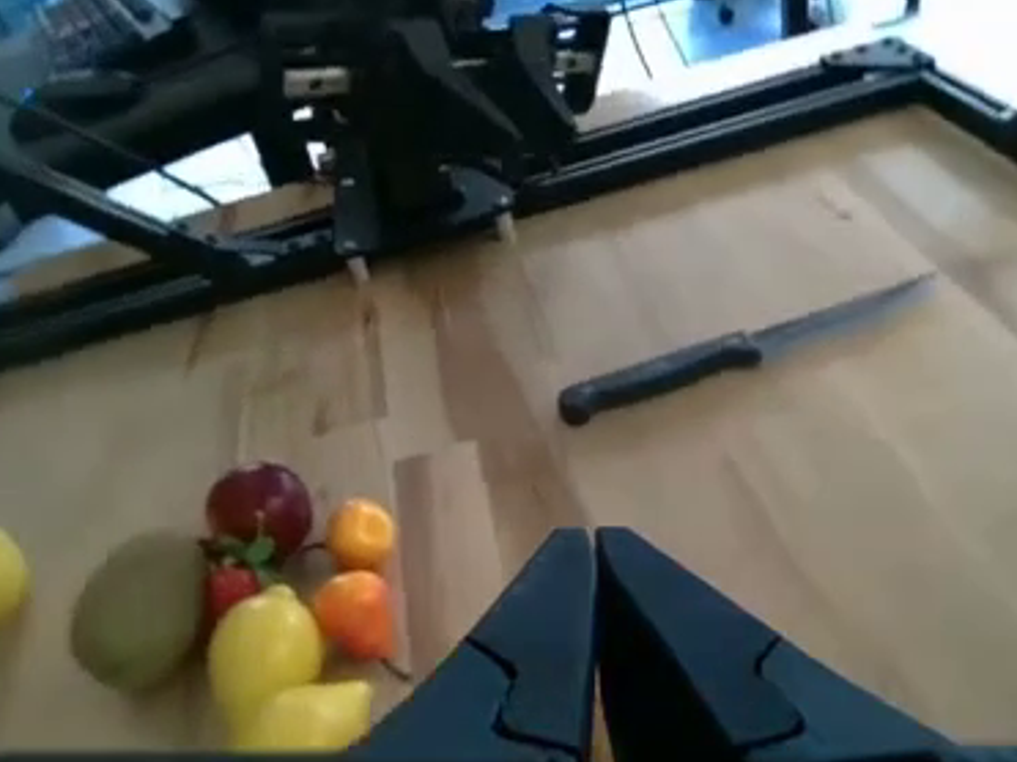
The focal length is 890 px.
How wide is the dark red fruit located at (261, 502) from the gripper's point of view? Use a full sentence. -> A grasp on the dark red fruit located at (261, 502) requires a jaw opening of about 4.8 cm.
